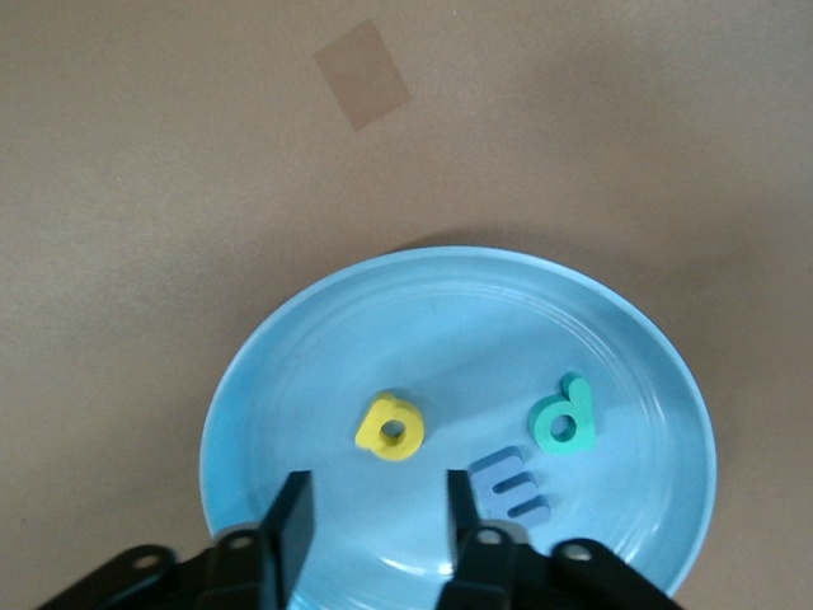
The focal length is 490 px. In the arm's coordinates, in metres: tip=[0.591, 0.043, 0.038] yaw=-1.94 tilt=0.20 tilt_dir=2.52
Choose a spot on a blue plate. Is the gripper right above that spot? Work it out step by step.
Blue plate: at (316, 370)
Where the gripper would land: (389, 441)
Error right in the picture ~ -0.028 m
Error up in the picture ~ 0.029 m
Picture right, in the arm's axes = (cos(yaw), sin(yaw)) = (cos(-1.94), sin(-1.94)) = (-0.361, -0.933)
Picture up, in the arm's axes = (-sin(yaw), cos(yaw)) = (0.933, -0.361)
Move = error right * picture right + error up * picture up = -0.028 * (-0.361, -0.933) + 0.029 * (0.933, -0.361) = (0.037, 0.016) m
New position = tip + move = (0.591, 0.043) + (0.037, 0.016) = (0.628, 0.059) m
Length of the move = sqrt(0.037**2 + 0.016**2) = 0.040 m
Lined up (within 0.02 m)? 0.040 >= 0.02, so no
